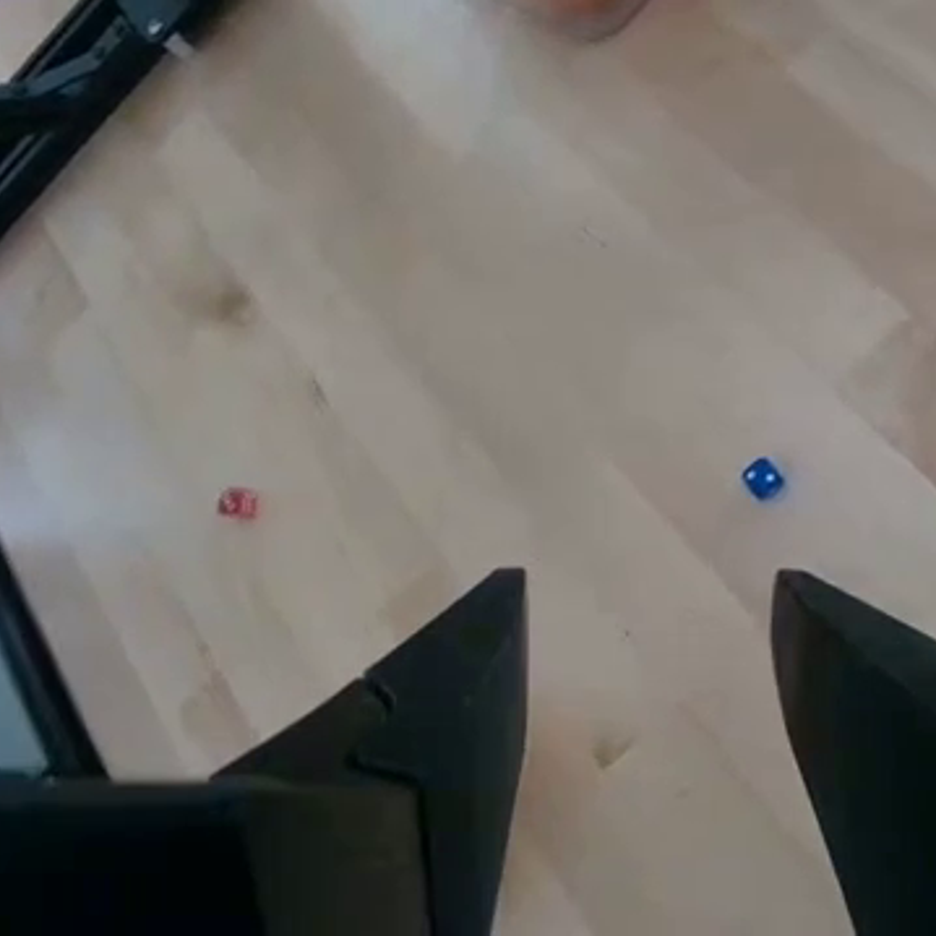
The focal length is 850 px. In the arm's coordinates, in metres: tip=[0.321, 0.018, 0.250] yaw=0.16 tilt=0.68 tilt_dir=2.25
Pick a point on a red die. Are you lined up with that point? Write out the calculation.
Red die: pixel (238, 501)
Spot straight below the gripper: (843, 640)
Error right in the picture ≈ -0.317 m
Error up in the picture ≈ 0.074 m
Picture right, in the arm's axes = (cos(yaw), sin(yaw)) = (cos(0.16), sin(0.16)) = (0.987, 0.159)
Picture up, in the arm's axes = (-sin(yaw), cos(yaw)) = (-0.159, 0.987)
Move = error right · picture right + error up · picture up = -0.317 · (0.987, 0.159) + 0.074 · (-0.159, 0.987) = (-0.325, 0.023) m
Target = tip + move = (0.321, 0.018) + (-0.325, 0.023) = (-0.004, 0.041) m
Length of the move = √((-0.325)² + 0.023²) = 0.326 m
Lined up (within 0.02 m)? 0.326 ≥ 0.02, so no
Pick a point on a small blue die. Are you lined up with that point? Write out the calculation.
Small blue die: pixel (760, 475)
Spot straight below the gripper: (843, 640)
Error right in the picture ≈ -0.030 m
Error up in the picture ≈ 0.070 m
Picture right, in the arm's axes = (cos(yaw), sin(yaw)) = (cos(0.16), sin(0.16)) = (0.987, 0.159)
Picture up, in the arm's axes = (-sin(yaw), cos(yaw)) = (-0.159, 0.987)
Move = error right · picture right + error up · picture up = -0.030 · (0.987, 0.159) + 0.070 · (-0.159, 0.987) = (-0.041, 0.064) m
Target = tip + move = (0.321, 0.018) + (-0.041, 0.064) = (0.280, 0.082) m
Length of the move = √((-0.041)² + 0.064²) = 0.076 m
Lined up (within 0.02 m)? 0.076 ≥ 0.02, so no
